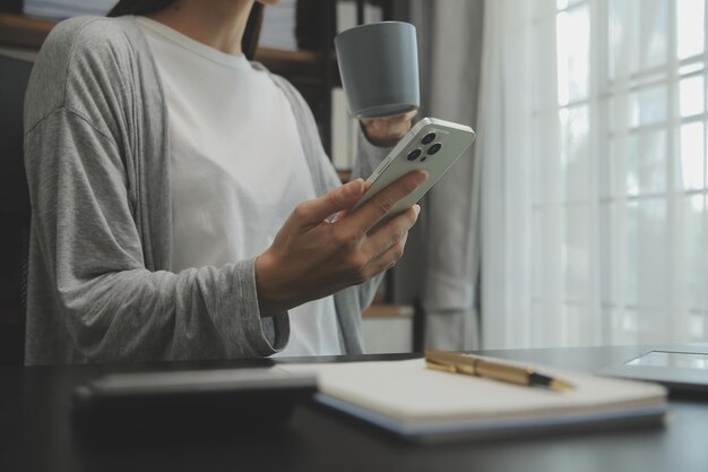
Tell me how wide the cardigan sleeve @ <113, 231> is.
168 millimeters
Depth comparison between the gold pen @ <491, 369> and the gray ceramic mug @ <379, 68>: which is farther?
the gray ceramic mug
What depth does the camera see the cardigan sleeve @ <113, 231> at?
1200 millimeters
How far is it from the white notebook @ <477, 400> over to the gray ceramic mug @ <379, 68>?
614 millimeters
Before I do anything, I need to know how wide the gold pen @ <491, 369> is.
12 millimeters
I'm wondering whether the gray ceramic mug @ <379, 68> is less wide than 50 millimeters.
no
